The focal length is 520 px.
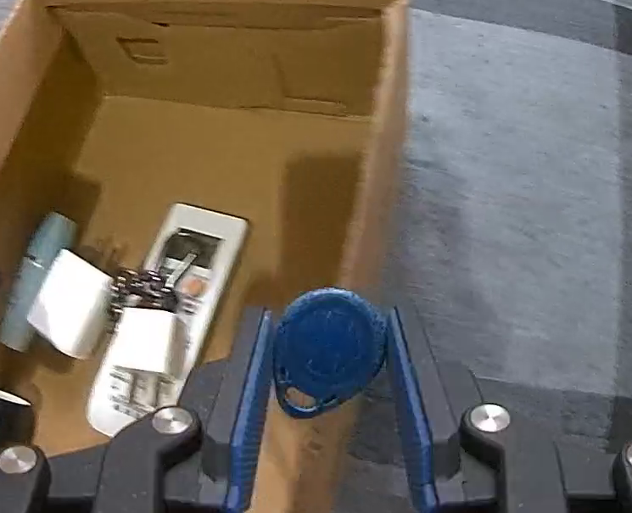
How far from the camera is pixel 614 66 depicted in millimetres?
314

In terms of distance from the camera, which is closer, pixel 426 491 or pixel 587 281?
pixel 426 491

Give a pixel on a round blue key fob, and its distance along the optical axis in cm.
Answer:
(327, 350), 12.3 cm

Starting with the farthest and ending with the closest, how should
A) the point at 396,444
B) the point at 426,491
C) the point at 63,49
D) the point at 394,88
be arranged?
1. the point at 63,49
2. the point at 396,444
3. the point at 394,88
4. the point at 426,491

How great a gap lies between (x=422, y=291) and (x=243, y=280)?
97 mm

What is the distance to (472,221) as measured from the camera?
28.6 centimetres

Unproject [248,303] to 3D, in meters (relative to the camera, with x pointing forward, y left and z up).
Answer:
(0.281, 0.037, -0.026)

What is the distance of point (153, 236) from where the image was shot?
301 mm

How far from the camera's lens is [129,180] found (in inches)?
12.44

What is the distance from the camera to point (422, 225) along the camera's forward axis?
28.8cm

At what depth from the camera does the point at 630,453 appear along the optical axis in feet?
0.221

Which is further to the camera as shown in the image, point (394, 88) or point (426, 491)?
point (394, 88)

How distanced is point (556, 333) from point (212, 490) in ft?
0.777

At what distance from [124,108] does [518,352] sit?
0.294m

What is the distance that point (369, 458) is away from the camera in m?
0.248

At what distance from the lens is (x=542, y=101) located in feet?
1.016

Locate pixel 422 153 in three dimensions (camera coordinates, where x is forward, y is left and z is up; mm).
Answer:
(303, -64, 61)

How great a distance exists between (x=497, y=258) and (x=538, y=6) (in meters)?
0.210
